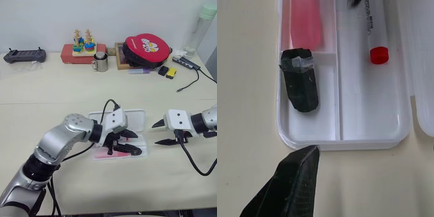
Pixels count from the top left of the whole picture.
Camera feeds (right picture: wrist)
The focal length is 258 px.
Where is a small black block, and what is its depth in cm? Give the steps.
Pixel: (299, 79)
Edges: (294, 49), (303, 112)
Size in pixels = sqrt((303 - 294)**2 + (112 - 49)**2) = 64 px
Real size ~ 3.9 cm
Depth = focal length * real size / size in pixels = 258 * 3.9 / 64 = 15.7 cm
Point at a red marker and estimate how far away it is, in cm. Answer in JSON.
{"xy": [373, 30], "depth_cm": 18.6}
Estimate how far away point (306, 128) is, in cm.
16.1
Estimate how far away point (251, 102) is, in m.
0.162
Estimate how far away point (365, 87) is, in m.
0.176
